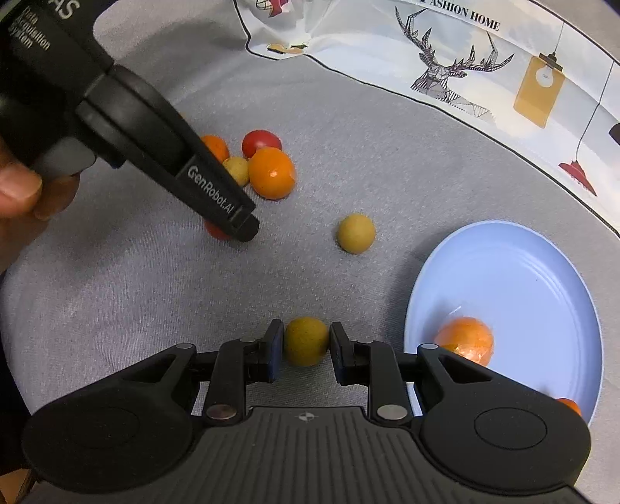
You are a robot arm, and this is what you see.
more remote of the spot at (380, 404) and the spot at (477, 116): The spot at (477, 116).
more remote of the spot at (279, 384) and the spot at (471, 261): The spot at (471, 261).
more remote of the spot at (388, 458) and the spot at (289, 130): The spot at (289, 130).
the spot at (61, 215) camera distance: 21.8 cm.
